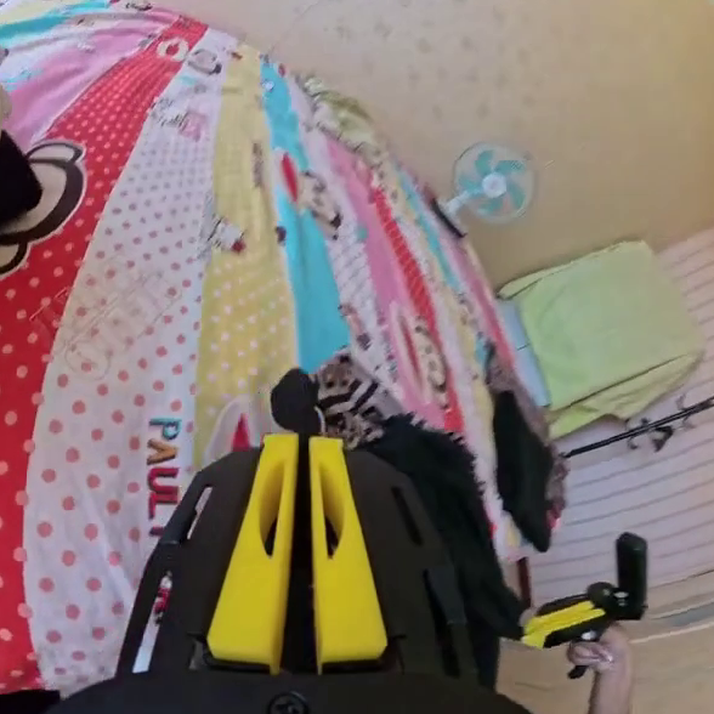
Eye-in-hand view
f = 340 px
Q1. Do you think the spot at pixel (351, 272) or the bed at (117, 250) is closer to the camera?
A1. The bed at (117, 250) is closest.

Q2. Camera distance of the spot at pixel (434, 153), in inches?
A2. Depth: 70.9 in.

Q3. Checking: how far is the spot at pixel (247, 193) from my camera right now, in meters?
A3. The depth is 0.524 m.

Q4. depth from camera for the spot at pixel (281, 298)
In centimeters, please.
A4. The spot at pixel (281, 298) sits about 44.9 cm away.

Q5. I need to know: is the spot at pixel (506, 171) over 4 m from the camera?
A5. nope

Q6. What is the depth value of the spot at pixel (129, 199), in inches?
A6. It's about 12.9 in away.

